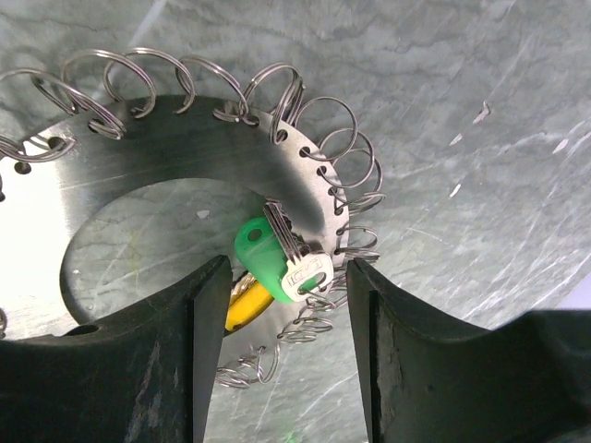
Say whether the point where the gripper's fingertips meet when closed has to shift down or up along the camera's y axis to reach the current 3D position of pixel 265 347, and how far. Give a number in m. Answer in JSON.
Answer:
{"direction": "down", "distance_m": 0.053}

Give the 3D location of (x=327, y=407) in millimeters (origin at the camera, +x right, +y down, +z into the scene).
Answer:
(19, 145, 277)

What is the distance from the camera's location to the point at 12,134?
0.096 meters

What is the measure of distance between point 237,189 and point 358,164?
0.170 feet

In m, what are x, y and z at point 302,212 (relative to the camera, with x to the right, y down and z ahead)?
(0.000, -0.003, 0.149)

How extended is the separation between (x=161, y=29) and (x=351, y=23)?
0.059 meters

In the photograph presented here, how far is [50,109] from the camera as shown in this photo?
96 mm

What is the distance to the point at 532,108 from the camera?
177mm

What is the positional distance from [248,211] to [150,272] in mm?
45

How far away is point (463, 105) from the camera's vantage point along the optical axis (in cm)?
15.7

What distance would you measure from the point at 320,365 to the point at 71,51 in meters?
0.212

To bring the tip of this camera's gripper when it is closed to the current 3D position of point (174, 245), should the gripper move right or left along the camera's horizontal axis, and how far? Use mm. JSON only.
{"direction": "left", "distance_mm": 45}

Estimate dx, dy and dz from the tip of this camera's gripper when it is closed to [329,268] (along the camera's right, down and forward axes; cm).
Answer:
(1.4, 0.4, 0.4)

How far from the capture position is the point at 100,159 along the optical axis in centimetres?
10.7

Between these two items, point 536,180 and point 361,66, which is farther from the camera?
point 536,180

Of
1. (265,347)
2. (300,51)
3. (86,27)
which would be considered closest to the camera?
(86,27)

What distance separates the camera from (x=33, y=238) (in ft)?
0.371

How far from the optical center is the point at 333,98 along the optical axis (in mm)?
128

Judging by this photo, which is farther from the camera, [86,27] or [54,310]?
[54,310]

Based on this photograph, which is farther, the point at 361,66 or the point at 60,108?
the point at 361,66

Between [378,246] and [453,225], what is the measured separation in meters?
0.052

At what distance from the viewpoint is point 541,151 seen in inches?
7.92

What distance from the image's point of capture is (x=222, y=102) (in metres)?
0.113

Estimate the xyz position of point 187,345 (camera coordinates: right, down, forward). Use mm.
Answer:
(-30, 33, 95)

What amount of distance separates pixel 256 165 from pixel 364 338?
0.068m

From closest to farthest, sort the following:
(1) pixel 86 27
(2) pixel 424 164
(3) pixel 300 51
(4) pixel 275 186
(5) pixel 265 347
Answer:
(1) pixel 86 27, (3) pixel 300 51, (4) pixel 275 186, (2) pixel 424 164, (5) pixel 265 347

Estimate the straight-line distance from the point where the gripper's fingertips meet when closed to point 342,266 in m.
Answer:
0.039
